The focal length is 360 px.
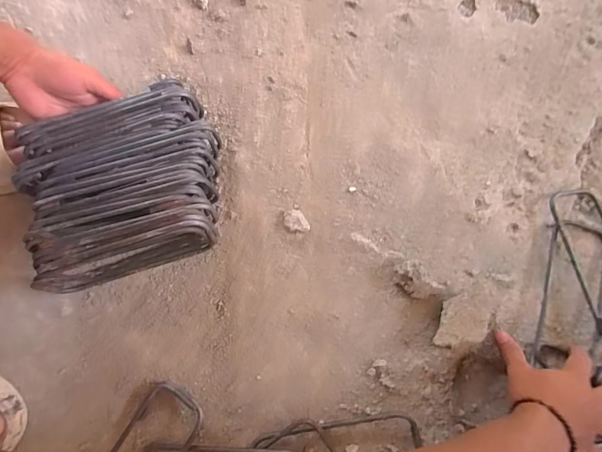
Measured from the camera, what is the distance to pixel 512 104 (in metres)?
0.53

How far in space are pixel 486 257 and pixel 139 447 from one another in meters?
0.50

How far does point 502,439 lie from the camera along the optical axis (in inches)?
12.44

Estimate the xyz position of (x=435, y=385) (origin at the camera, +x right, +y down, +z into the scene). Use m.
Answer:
(0.169, 0.202, 0.460)

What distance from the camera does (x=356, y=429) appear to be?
0.45m

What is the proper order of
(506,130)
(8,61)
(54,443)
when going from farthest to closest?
(506,130), (54,443), (8,61)

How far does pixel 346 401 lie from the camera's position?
0.46 meters

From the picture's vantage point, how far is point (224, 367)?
1.523ft

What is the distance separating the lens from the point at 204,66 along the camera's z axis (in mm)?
536

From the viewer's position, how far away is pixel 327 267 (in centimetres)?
48.7

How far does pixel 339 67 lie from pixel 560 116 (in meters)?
0.33

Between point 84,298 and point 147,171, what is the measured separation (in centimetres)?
19.6

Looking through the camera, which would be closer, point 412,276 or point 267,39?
point 412,276

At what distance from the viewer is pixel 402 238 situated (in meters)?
0.49

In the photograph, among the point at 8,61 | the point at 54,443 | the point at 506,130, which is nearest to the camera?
the point at 8,61

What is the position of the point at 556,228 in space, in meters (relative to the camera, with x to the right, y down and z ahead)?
(0.346, 0.003, 0.494)

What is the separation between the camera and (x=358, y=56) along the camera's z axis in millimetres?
544

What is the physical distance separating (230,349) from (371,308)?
19.1cm

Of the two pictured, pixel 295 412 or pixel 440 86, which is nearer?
pixel 295 412

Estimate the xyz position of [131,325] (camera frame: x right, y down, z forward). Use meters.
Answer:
(-0.221, 0.130, 0.471)

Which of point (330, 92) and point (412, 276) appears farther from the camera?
point (330, 92)

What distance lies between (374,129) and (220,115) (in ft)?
0.73

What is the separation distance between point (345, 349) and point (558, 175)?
0.38m
